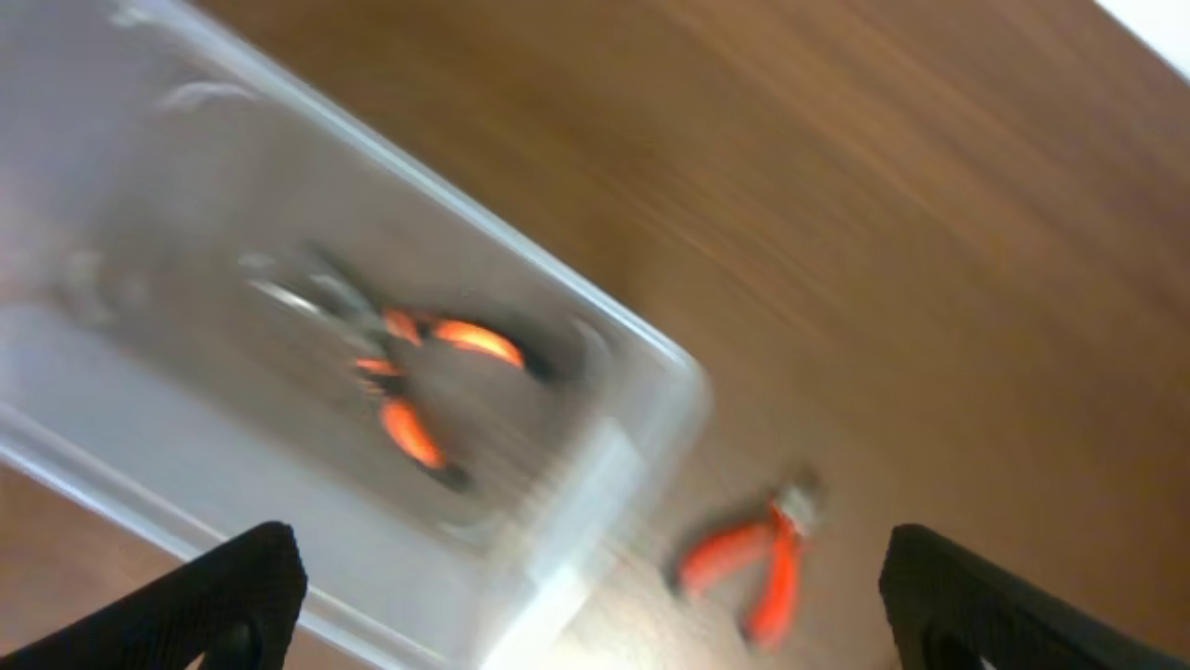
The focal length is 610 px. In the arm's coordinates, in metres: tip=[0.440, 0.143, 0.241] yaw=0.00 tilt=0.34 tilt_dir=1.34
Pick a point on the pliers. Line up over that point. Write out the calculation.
Pliers: pixel (374, 328)
Where the gripper would land: (557, 352)
Offset right in the picture ≈ -0.102 m
Offset up in the picture ≈ 0.014 m
Picture right, in the arm's axes = (cos(yaw), sin(yaw)) = (cos(0.00), sin(0.00)) = (1.000, 0.000)
Picture up, in the arm's axes = (-sin(yaw), cos(yaw)) = (0.000, 1.000)
Move = offset right * picture right + offset up * picture up = -0.102 * (1.000, 0.000) + 0.014 * (0.000, 1.000) = (-0.102, 0.014) m
New position = tip + move = (0.440, 0.143) + (-0.102, 0.014) = (0.338, 0.157) m
Distance to move = sqrt((-0.102)^2 + 0.014^2) = 0.103 m
Lined up before moving (within 0.02 m)? 0.103 >= 0.02, so no
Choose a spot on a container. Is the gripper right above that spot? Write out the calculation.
Container: pixel (188, 417)
Where the gripper would land: (557, 352)
Offset right in the picture ≈ -0.208 m
Offset up in the picture ≈ -0.037 m
Picture right, in the arm's axes = (cos(yaw), sin(yaw)) = (cos(0.00), sin(0.00)) = (1.000, 0.000)
Picture up, in the arm's axes = (-sin(yaw), cos(yaw)) = (0.000, 1.000)
Move = offset right * picture right + offset up * picture up = -0.208 * (1.000, 0.000) + (-0.037) * (0.000, 1.000) = (-0.208, -0.037) m
New position = tip + move = (0.440, 0.143) + (-0.208, -0.037) = (0.232, 0.106) m
Distance to move = sqrt((-0.208)^2 + (-0.037)^2) = 0.211 m
Lined up (within 0.02 m)? 0.211 >= 0.02, so no
